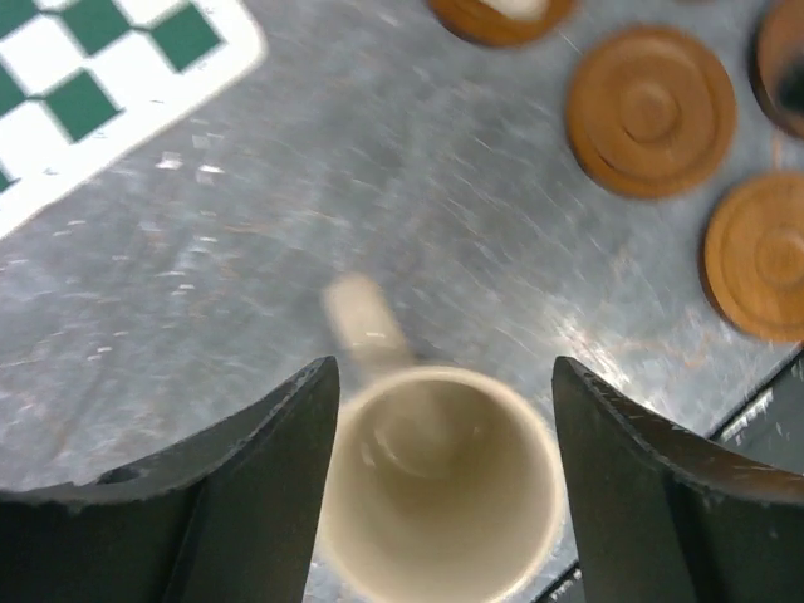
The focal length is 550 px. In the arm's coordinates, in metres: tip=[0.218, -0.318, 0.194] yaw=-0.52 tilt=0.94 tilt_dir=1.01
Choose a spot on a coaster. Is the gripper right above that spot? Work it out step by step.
Coaster: at (652, 97)
Spot straight below the gripper: (434, 350)
Error right in the picture: about 0.137 m
Error up in the picture: about 0.157 m
Picture right, in the arm's axes = (cos(yaw), sin(yaw)) = (cos(-0.52), sin(-0.52)) = (0.868, -0.497)
Picture up, in the arm's axes = (-sin(yaw), cos(yaw)) = (0.497, 0.868)
Move = error right * picture right + error up * picture up = 0.137 * (0.868, -0.497) + 0.157 * (0.497, 0.868) = (0.197, 0.068) m
Goal = tip + move = (0.218, -0.318) + (0.197, 0.068) = (0.415, -0.250) m
Length of the move = sqrt(0.197^2 + 0.068^2) = 0.208 m
Lined up (within 0.02 m)? 0.208 >= 0.02, so no
